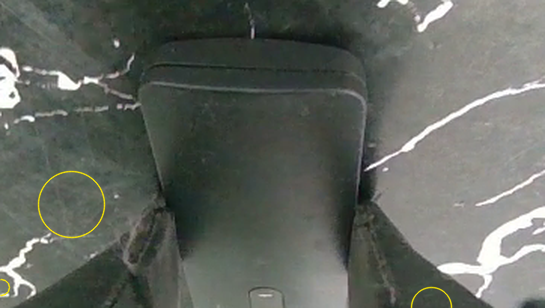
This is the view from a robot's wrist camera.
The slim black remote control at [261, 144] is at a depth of 12 centimetres.
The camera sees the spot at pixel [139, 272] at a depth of 10 centimetres.
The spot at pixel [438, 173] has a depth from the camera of 14 centimetres.
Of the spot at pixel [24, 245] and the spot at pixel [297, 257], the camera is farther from the spot at pixel [24, 245].
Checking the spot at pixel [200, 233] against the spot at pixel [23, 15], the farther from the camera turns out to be the spot at pixel [200, 233].
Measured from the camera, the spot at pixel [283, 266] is 15 centimetres away.
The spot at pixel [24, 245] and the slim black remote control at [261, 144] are 8 centimetres apart.
